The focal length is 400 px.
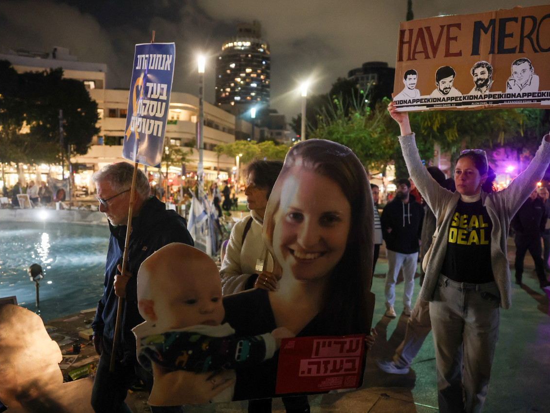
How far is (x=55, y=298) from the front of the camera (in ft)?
24.0

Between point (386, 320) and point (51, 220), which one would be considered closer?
point (386, 320)

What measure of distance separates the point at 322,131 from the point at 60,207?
14.6m

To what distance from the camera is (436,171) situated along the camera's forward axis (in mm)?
4635

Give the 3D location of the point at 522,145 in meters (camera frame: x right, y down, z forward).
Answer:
(14.43, -3.58, 23.37)

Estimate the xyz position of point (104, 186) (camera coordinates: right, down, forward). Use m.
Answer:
(-1.02, -0.12, 2.44)

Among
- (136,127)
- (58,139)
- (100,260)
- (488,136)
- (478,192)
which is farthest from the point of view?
(58,139)

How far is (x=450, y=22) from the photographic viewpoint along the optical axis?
8.35ft

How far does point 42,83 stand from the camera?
43509mm

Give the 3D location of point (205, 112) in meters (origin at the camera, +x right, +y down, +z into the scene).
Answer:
(-10.99, -15.00, 64.38)

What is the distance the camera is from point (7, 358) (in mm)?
2533

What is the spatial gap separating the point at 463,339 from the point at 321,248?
194cm

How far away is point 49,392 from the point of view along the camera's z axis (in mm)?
2585

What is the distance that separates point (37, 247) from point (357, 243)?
13.5 meters

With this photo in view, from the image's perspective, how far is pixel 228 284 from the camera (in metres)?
2.12

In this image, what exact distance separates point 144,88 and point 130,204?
69 cm

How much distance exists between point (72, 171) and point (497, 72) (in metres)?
42.3

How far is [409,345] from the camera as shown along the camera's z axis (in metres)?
3.92

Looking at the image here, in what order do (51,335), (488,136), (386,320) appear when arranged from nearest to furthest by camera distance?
(51,335) → (386,320) → (488,136)

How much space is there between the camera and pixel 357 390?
3.73 metres

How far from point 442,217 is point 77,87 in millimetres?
51831

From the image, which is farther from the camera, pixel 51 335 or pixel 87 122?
pixel 87 122

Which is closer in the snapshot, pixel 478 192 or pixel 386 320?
pixel 478 192
